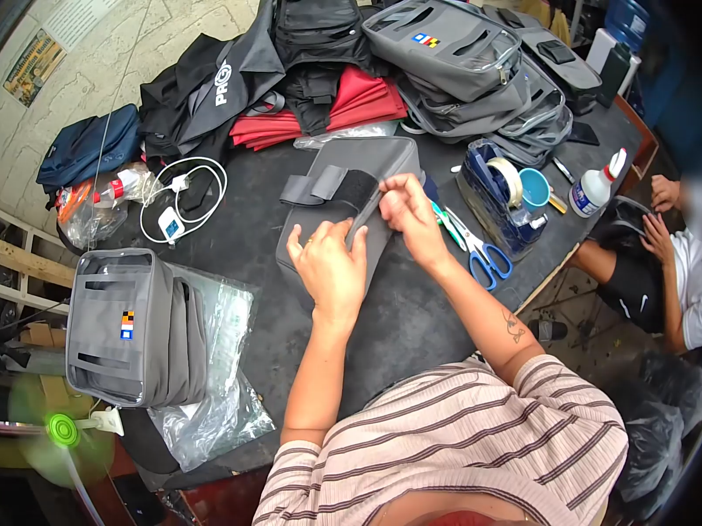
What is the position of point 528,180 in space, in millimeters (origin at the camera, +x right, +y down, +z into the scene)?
(369, -166, 449)

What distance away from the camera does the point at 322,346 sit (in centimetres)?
30.3

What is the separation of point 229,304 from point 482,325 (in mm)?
463

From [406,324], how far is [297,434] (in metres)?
0.26

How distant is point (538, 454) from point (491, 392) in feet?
0.31

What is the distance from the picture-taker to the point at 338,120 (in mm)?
535

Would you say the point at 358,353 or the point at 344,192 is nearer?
the point at 344,192

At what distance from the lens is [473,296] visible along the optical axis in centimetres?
32.1

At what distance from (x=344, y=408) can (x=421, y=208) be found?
0.36 metres

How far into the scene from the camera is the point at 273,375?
46.5cm

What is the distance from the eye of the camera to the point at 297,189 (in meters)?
0.43

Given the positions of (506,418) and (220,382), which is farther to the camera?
(220,382)

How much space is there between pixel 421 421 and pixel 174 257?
648 millimetres

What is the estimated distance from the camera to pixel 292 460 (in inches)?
9.67

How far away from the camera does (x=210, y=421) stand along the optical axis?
0.43 metres

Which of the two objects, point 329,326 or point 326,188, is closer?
point 329,326

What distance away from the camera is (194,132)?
519mm

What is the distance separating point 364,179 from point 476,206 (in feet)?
0.89

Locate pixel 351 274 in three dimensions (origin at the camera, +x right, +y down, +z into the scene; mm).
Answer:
(1, 12, 293)

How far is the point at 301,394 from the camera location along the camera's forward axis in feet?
1.05

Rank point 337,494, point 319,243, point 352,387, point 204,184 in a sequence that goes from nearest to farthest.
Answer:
point 337,494 → point 319,243 → point 352,387 → point 204,184

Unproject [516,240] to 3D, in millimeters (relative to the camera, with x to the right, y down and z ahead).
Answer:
(287, -37, 404)

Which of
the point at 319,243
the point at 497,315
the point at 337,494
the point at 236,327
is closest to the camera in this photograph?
the point at 337,494
